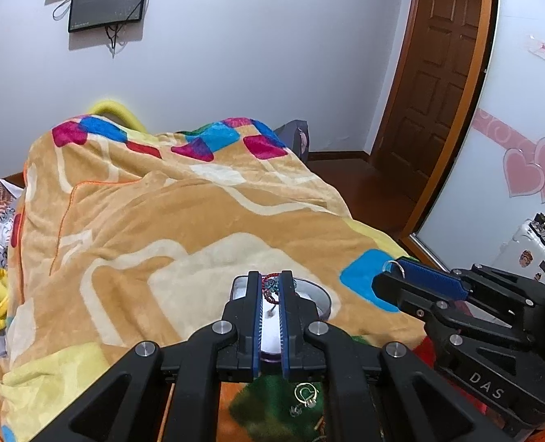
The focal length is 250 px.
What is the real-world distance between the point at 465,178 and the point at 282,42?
1.26 metres

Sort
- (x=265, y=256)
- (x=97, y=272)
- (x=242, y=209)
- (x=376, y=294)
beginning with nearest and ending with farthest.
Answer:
(x=376, y=294) < (x=97, y=272) < (x=265, y=256) < (x=242, y=209)

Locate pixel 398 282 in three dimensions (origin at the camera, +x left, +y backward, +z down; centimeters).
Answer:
(-7.3, -13.0, 3.6)

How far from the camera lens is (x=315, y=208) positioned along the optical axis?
1.410 feet

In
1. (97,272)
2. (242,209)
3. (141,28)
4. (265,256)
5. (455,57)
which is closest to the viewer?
(97,272)

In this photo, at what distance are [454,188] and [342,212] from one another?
2.579 ft

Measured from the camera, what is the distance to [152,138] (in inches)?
26.63

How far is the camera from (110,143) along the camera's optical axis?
0.46 m

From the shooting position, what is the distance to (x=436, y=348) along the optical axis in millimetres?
88

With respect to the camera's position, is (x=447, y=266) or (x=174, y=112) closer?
(x=447, y=266)

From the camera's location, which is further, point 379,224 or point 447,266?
point 379,224

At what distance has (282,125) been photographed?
1.64 meters

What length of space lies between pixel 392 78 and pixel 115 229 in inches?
86.61

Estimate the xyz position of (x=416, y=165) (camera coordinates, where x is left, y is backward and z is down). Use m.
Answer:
(-1.135, -1.702, -0.430)

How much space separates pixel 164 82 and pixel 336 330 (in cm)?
142.9

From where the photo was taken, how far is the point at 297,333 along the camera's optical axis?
0.254 ft

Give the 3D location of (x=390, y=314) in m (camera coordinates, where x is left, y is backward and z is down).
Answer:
(-0.135, -0.250, 0.108)

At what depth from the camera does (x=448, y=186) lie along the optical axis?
38.81 inches

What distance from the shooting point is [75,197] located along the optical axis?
0.38 meters

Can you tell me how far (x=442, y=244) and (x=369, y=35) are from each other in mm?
1563

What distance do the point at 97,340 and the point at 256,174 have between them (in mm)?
539

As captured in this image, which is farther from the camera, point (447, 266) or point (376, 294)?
point (447, 266)

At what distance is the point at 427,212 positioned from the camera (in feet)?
3.67
